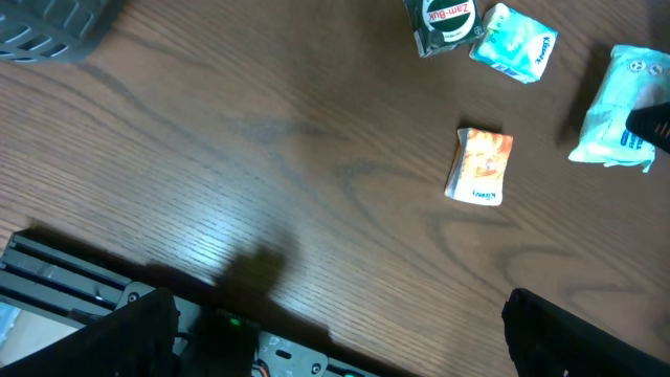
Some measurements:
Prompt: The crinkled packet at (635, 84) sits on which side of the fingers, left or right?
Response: right

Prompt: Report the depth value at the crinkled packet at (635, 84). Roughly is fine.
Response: ~334 mm

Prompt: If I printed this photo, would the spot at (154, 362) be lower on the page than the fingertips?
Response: yes

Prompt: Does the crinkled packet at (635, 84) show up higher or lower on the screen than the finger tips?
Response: higher

